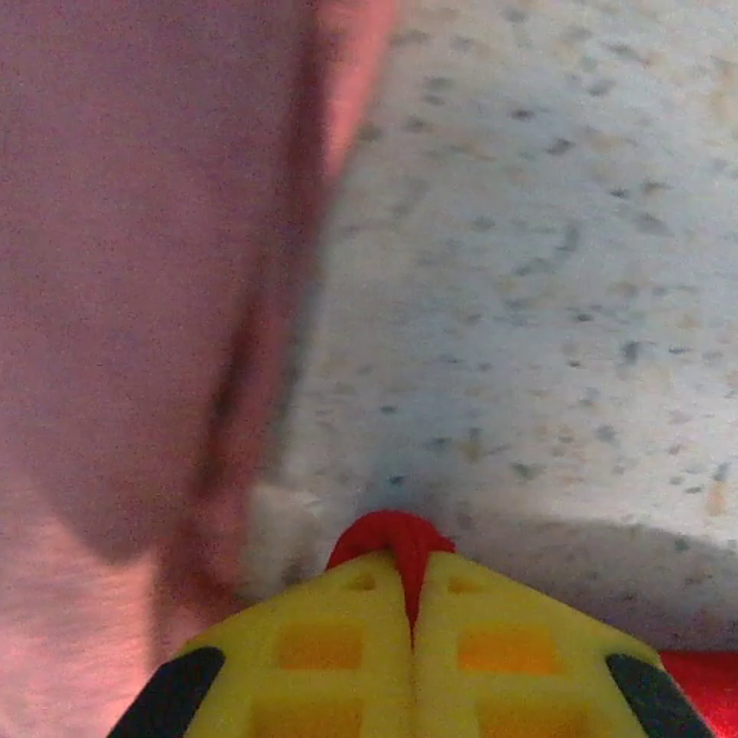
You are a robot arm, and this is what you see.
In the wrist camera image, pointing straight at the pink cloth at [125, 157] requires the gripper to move up.
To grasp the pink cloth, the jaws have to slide left.
